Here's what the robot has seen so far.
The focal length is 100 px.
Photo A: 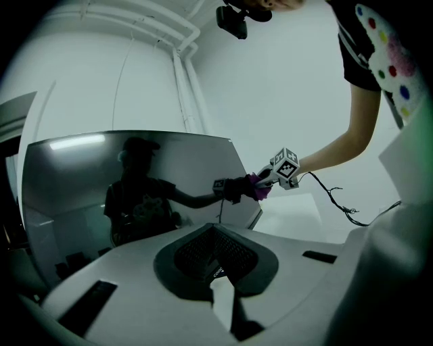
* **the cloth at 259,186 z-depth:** 40.7 cm
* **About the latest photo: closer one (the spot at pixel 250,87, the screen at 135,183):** The screen at 135,183
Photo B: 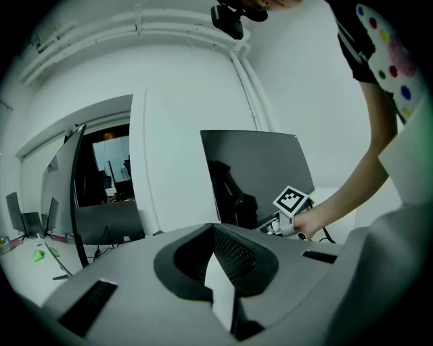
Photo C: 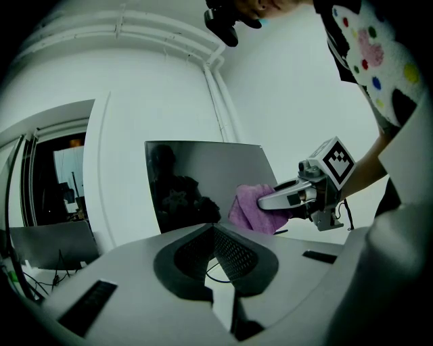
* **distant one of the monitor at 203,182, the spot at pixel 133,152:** The spot at pixel 133,152
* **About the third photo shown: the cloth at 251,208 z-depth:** 20.2 cm
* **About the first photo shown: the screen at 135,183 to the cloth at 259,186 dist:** 41.5 cm
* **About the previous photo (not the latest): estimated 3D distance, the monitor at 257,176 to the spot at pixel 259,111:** 86.6 cm
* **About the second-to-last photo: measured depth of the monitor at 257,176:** 35.5 cm
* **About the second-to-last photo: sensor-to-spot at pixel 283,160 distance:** 42.9 cm
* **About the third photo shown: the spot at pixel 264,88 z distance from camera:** 86.7 cm
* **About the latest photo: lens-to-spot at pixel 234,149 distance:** 44.7 cm
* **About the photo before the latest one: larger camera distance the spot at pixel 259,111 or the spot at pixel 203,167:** The spot at pixel 259,111
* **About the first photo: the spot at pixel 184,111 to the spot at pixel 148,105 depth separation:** 19.1 cm
